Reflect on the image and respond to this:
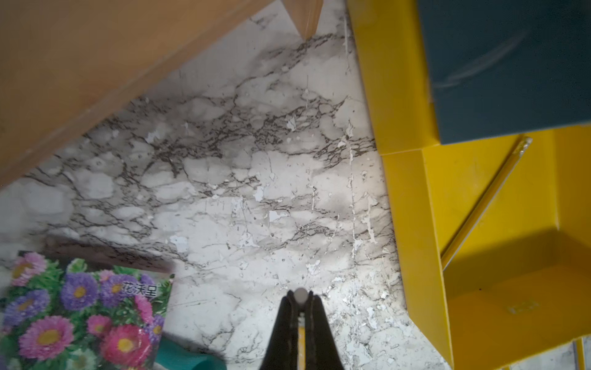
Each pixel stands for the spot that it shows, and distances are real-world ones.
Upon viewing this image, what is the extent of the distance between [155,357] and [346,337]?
17.3cm

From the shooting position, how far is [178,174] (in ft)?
0.591

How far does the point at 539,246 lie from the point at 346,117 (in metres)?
0.245

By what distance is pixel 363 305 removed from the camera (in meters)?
0.208

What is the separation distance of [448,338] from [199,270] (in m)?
0.206

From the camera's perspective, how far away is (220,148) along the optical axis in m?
0.182

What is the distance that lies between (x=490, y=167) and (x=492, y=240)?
0.071 m

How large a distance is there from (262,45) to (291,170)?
4.11 inches

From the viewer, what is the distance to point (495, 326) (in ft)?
0.575

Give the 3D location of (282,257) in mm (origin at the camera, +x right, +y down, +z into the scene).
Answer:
(-15, 61, 195)

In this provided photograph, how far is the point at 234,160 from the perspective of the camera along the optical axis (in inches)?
7.25

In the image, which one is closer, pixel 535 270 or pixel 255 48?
pixel 255 48

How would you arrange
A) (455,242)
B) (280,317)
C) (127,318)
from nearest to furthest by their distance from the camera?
(280,317), (127,318), (455,242)

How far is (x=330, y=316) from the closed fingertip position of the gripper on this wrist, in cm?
13.2

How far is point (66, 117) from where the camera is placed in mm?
103

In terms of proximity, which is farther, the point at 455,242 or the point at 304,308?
the point at 455,242

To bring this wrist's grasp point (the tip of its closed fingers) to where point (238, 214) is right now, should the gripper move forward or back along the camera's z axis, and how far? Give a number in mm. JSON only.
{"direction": "forward", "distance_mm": 93}

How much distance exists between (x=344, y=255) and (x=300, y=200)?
0.219 feet

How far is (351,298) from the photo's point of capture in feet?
0.675

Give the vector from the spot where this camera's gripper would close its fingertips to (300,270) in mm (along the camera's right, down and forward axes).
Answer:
(2, 23, 103)

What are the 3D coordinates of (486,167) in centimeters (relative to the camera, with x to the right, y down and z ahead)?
(18.6, -2.0, 20.5)

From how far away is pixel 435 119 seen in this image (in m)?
0.117

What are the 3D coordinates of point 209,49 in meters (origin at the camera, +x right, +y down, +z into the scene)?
(-0.075, -0.110, 0.175)

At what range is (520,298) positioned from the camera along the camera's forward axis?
195 mm

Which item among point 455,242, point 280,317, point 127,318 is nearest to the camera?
point 280,317

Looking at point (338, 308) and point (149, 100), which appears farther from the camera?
point (338, 308)

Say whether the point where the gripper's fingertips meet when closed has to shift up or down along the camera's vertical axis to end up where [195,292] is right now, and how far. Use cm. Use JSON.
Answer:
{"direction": "down", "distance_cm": 3.8}
